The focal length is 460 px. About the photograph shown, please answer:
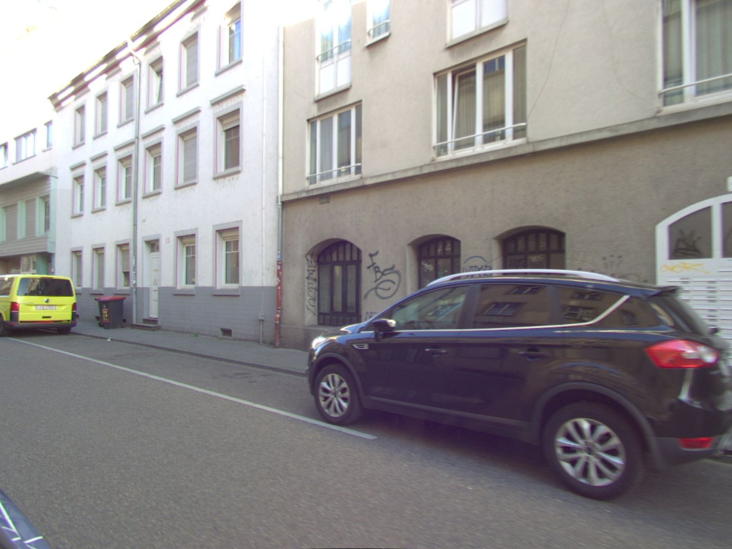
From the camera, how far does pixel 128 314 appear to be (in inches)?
630

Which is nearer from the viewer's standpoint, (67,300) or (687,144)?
(687,144)

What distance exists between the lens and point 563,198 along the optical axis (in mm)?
6590

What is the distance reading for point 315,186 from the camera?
10.2 metres

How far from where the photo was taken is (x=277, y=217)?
10.8m

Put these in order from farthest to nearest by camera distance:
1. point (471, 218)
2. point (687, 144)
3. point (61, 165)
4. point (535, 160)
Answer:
point (61, 165) → point (471, 218) → point (535, 160) → point (687, 144)

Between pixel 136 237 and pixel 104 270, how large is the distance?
9.46ft

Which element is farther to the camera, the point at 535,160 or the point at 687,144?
the point at 535,160

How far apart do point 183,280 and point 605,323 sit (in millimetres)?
12995

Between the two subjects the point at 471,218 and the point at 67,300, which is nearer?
the point at 471,218

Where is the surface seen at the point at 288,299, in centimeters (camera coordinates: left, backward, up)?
(181, -1062, -57)

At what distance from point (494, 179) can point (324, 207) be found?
3.91 m

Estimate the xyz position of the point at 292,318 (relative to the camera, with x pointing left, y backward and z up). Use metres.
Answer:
(1.69, -10.50, -0.98)

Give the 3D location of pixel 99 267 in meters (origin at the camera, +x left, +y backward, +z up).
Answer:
(10.64, -18.05, 0.28)

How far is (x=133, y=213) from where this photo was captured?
616 inches

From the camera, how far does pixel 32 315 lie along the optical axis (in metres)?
13.7

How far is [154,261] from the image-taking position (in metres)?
15.3

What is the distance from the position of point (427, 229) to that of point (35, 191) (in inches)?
848

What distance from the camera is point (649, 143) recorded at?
5.93 meters

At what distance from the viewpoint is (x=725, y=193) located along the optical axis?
543 centimetres

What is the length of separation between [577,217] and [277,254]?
6.61m

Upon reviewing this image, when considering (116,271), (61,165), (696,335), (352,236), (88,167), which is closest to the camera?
(696,335)

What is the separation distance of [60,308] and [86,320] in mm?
4385
